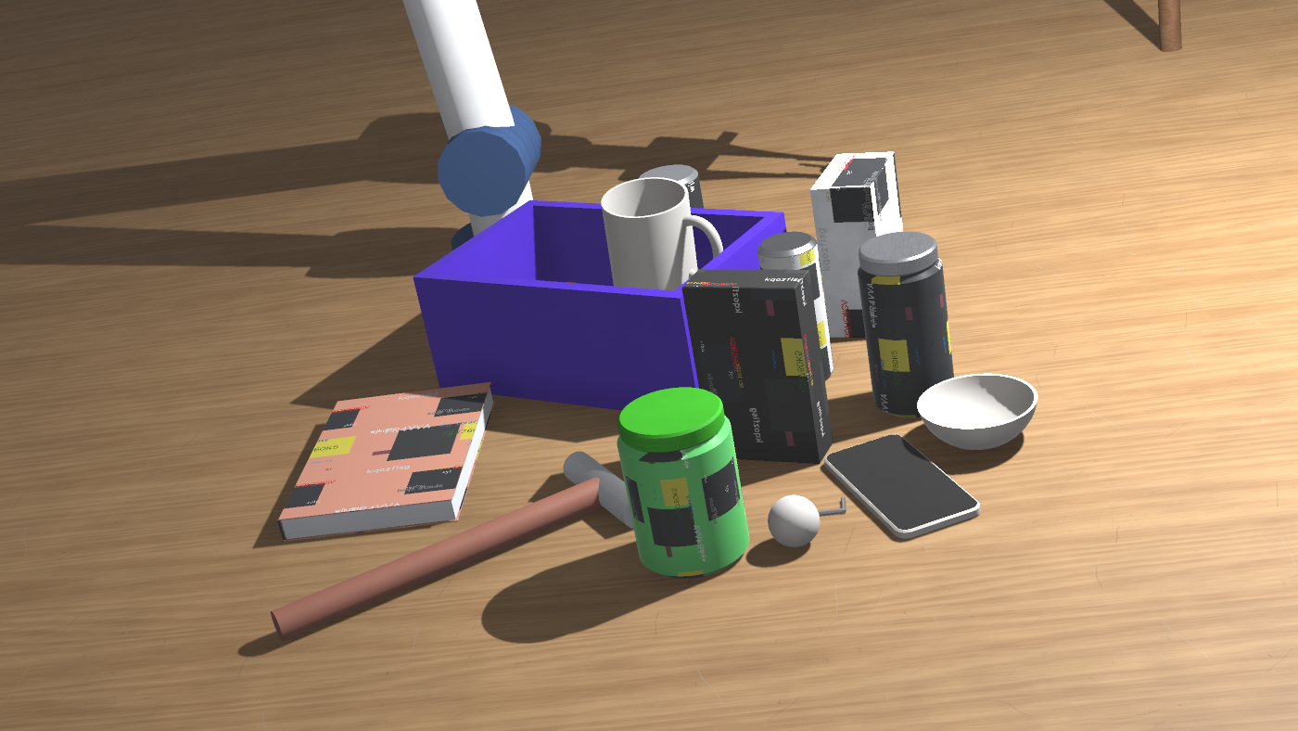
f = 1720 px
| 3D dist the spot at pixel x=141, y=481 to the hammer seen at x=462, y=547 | 1.4 feet. |
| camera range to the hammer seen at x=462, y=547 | 4.5 feet. |
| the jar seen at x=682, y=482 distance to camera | 4.1 feet. |
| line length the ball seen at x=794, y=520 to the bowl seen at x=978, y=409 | 0.8 feet. |
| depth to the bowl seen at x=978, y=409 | 4.8 feet. |
